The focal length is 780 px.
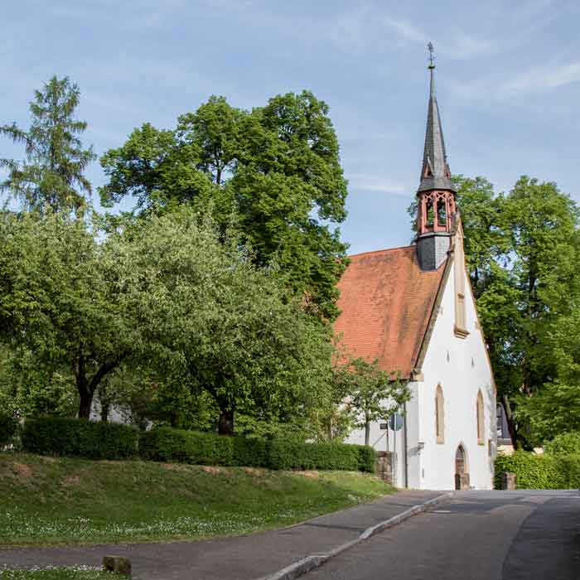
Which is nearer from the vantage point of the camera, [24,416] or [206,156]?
[24,416]

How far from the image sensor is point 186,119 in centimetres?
3588

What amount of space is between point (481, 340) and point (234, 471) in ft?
81.4

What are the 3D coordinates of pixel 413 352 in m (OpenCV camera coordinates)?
(6.18, 3.14, 39.09)

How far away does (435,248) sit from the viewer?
140ft

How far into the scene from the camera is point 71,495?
17.5 m

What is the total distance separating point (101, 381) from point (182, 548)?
20.4 metres

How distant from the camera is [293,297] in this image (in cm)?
2758

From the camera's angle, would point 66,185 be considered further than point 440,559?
Yes

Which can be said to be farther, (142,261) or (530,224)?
(530,224)

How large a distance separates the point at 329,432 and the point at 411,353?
7327 mm

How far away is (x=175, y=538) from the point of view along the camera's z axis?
13.2m

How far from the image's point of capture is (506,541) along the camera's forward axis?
14797mm

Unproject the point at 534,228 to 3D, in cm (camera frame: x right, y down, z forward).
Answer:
(1430, -361, 4544)

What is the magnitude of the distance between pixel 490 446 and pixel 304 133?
21219 mm

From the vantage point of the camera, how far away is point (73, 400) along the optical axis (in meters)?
32.3

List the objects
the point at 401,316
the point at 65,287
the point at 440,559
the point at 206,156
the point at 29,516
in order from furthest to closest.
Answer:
the point at 401,316, the point at 206,156, the point at 65,287, the point at 29,516, the point at 440,559

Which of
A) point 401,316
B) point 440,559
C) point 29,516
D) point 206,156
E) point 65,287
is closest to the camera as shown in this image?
point 440,559

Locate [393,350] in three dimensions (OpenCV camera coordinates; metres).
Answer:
(5.30, 3.09, 40.00)

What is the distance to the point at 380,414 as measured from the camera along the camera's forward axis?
33.5 meters

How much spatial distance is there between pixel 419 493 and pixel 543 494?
16.1ft

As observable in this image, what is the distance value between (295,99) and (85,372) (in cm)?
1737

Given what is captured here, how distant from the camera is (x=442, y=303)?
4075 cm
